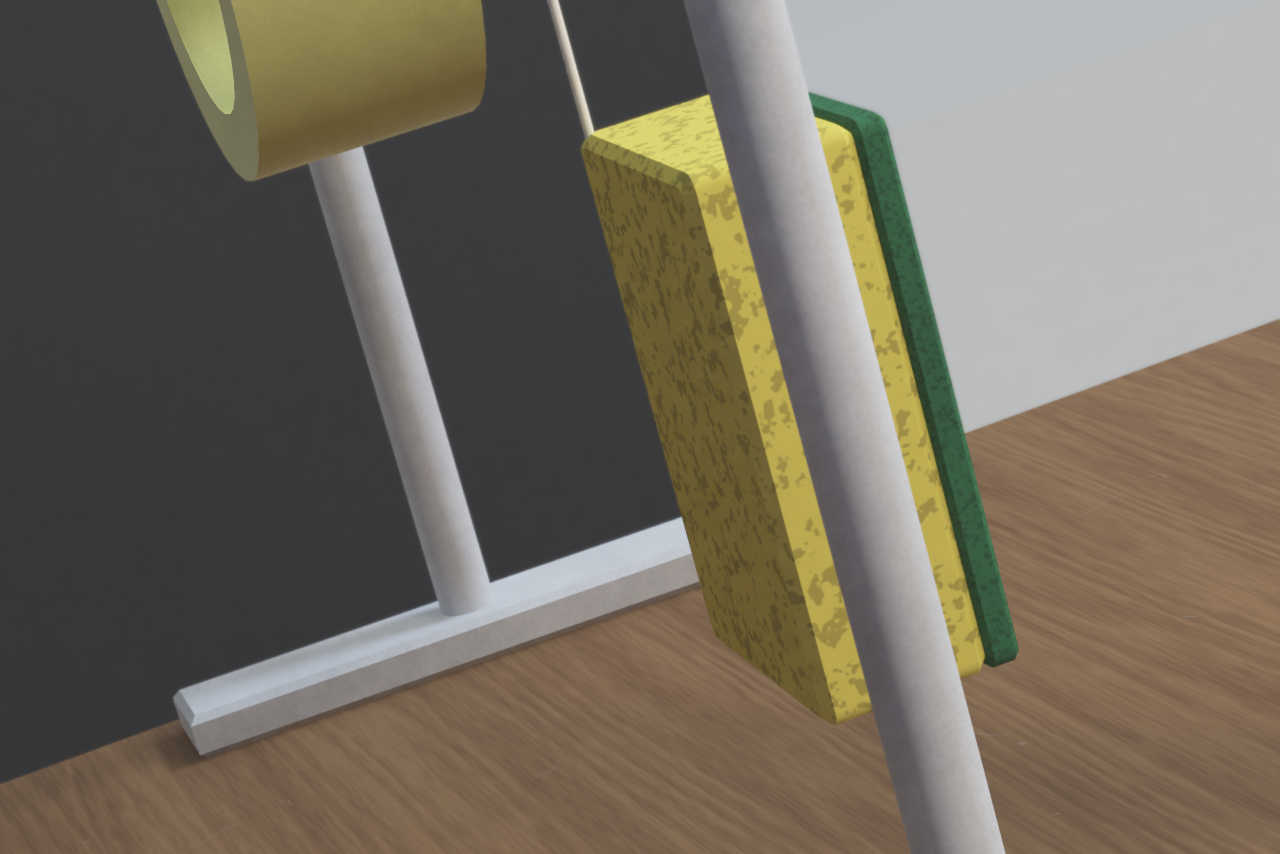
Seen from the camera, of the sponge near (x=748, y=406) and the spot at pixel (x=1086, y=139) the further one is the spot at pixel (x=1086, y=139).
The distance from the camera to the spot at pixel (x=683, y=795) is 851 millimetres.
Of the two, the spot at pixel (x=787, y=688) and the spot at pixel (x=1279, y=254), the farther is the spot at pixel (x=1279, y=254).
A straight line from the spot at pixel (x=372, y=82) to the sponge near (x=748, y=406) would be 143 millimetres long.
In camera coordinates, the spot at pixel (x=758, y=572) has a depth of 656 millimetres.
